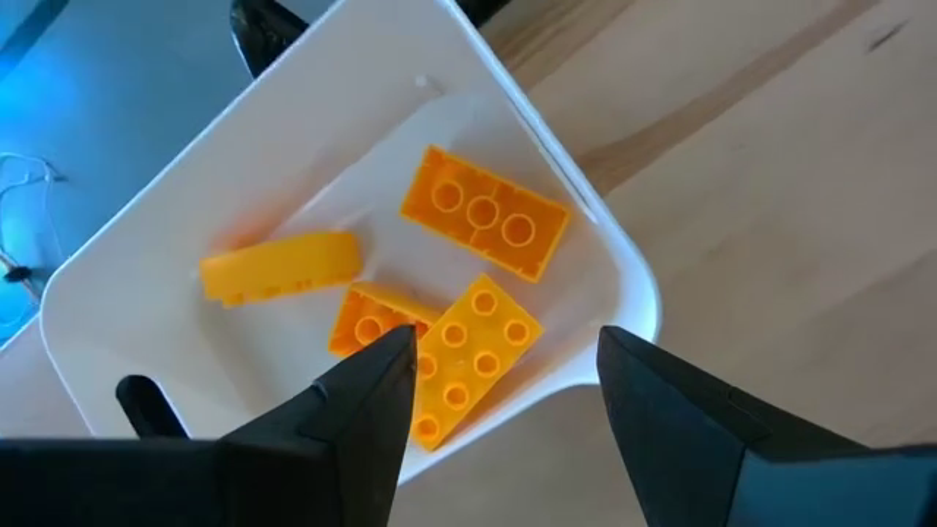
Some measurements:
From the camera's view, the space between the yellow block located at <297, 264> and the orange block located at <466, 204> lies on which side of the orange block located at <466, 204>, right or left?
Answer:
left
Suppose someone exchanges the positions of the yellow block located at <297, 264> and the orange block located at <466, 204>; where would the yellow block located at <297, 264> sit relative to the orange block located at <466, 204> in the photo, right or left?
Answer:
right
